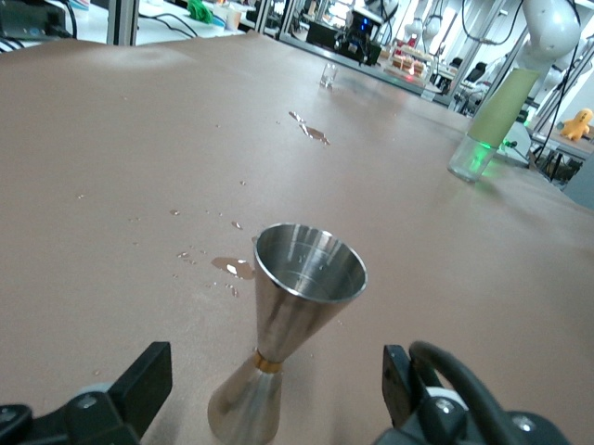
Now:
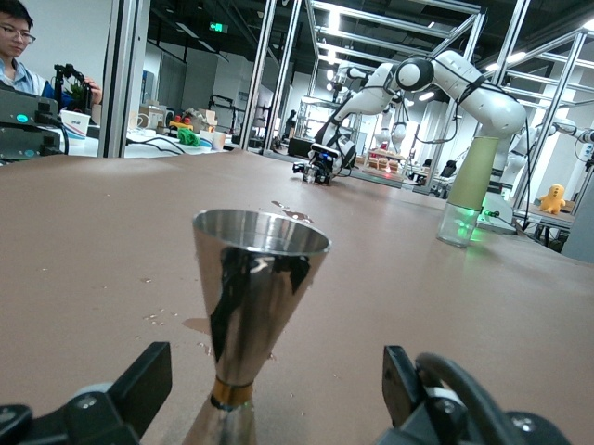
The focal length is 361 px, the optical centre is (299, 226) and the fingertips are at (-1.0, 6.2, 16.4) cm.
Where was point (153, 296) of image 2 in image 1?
[183, 231]
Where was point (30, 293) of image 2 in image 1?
[73, 225]
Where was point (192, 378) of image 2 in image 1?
[224, 320]
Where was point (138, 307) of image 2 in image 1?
[170, 243]
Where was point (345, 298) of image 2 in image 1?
[354, 241]
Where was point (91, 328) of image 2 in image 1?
[133, 266]
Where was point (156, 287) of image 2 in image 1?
[184, 221]
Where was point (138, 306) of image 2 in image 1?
[170, 242]
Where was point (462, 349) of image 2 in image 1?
[450, 306]
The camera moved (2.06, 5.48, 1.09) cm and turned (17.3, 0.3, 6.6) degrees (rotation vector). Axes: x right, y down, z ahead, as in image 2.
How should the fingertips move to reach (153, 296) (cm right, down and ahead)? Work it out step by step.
Same point in image 1: (183, 231)
Lens distortion: small
Corrected for the turn = (183, 231) rotated by (-17.3, -0.3, -6.6) degrees = (182, 358)
Shift in y = 358 - 296 = 62 px
Pixels from centre = 358 - 226 = 132 px
Depth = (focal length * move down - pixels from centre * move ahead) / shift = (361 * 5.48 - 132 * 1.09) / 62 = (1978.28 - 143.88) / 62 = 1834.4 / 62 = 29.6 cm
Right of the camera = (x - centre x) * depth / focal length = (153 - 299) * 29.6 / 361 = -12.0 cm
Down from the camera = (y - centre y) * depth / focal length = (296 - 226) * 29.6 / 361 = 5.7 cm
From the fingertips = (right, down, depth) - fingertips = (-12.0, 5.7, 29.6) - (-1.0, 6.2, 16.4) = (-11.0, -0.5, 13.2) cm
Between the fingers? no
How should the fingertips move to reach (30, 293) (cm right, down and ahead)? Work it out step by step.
Same point in image 1: (73, 225)
Lens distortion: small
Corrected for the turn = (73, 225) rotated by (-17.3, -0.3, -6.6) degrees = (65, 366)
Shift in y = 366 - 293 = 73 px
Pixels from centre = 366 - 226 = 140 px
Depth = (focal length * move down - pixels from centre * move ahead) / shift = (361 * 5.48 - 140 * 1.09) / 73 = (1978.28 - 152.6) / 73 = 1825.68 / 73 = 25.0 cm
Right of the camera ~ -18.9 cm
Down from the camera ~ 4.7 cm
From the fingertips = (right, down, depth) - fingertips = (-18.9, 4.7, 25.0) - (-1.0, 6.2, 16.4) = (-17.9, -1.5, 8.6) cm
Between the fingers? no
